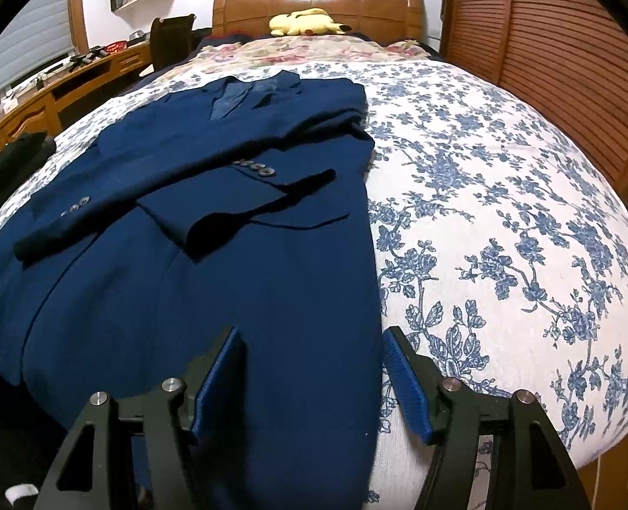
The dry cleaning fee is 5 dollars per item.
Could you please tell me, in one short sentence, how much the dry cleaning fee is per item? The dry cleaning fee is 5 dollars per item.
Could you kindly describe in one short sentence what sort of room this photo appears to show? It appears to be a bedroom with wooden furniture.
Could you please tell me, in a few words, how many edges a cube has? Twelve edges
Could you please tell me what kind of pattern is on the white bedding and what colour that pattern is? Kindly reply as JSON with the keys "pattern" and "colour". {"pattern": "floral", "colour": "blue"}
From the camera's viewpoint, is point (249, 336) closer in than the navy suit jacket at (209, 271)? Yes or no? yes
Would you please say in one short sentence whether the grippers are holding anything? The grippers are open and do not appear to be holding anything.
Looking at this photo, is point (471, 357) or the bed at (509, 227) farther from where the picture was taken? the bed at (509, 227)
